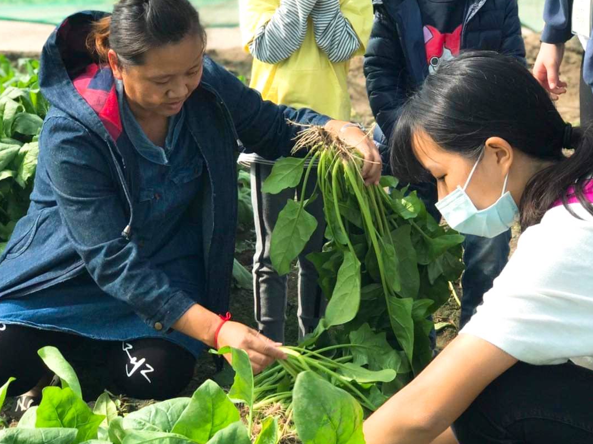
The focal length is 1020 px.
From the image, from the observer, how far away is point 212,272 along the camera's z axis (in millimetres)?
2483

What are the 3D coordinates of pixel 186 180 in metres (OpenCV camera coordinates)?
(-0.26, -0.10, 2.45)

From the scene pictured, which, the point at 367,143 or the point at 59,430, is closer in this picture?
the point at 59,430

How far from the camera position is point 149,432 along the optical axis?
5.06ft

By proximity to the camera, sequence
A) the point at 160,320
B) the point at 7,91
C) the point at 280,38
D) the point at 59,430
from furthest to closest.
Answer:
the point at 7,91 > the point at 280,38 > the point at 160,320 > the point at 59,430

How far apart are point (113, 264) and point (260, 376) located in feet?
1.42

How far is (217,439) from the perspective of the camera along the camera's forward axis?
1527mm

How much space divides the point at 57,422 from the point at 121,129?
0.83 m

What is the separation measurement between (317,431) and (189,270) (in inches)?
40.0

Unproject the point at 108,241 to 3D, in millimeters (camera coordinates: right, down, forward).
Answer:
(-405, 43, 2204)

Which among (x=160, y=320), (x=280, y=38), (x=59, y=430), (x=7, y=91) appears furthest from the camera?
(x=7, y=91)

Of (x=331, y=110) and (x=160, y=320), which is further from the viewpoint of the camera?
(x=331, y=110)

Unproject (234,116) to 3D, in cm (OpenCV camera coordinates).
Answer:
(-15, -25, 245)

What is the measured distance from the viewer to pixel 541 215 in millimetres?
1677

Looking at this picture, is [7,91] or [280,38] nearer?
[280,38]

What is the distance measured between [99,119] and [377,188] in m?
0.64

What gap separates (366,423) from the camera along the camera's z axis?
1630 mm

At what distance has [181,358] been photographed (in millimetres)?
2390

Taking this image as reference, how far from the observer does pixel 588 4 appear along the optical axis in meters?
2.56

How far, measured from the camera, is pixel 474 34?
2.81 meters

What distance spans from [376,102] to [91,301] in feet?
3.12

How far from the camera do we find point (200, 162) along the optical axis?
2465 millimetres

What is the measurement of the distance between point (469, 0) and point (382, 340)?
3.49ft
